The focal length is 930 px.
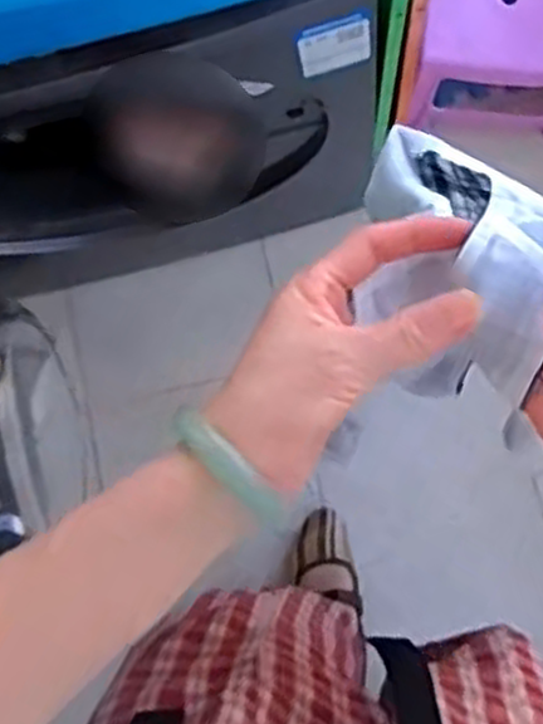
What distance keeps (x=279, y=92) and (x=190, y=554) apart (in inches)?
23.88

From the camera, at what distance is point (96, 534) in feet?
1.25

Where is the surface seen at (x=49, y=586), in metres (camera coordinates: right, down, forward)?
(-0.081, 0.080, 0.378)

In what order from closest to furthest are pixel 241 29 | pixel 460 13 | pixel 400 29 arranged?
pixel 241 29
pixel 400 29
pixel 460 13

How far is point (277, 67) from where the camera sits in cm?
80.7

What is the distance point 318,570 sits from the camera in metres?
1.33

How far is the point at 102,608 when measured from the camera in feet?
1.28

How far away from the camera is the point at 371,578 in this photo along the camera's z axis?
1.35m

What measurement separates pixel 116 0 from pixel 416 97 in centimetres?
72.0

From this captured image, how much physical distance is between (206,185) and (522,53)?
0.48 m

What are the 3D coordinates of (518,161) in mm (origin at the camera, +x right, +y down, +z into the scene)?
(380, -306, 1386)

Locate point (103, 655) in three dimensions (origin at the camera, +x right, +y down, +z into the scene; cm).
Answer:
(-6.3, 11.0, 39.9)

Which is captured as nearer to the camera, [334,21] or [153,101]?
[334,21]

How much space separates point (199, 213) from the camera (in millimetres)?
1110

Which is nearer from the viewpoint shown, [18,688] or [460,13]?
[18,688]

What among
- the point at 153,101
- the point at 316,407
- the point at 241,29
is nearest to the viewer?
the point at 316,407

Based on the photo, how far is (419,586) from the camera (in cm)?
134.5

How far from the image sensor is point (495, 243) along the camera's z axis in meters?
0.39

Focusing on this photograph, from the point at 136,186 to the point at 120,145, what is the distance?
0.203 ft

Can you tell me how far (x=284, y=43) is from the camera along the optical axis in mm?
746

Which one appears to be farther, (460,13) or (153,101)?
(460,13)

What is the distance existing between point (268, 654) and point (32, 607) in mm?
429

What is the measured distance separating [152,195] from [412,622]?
68.4 cm
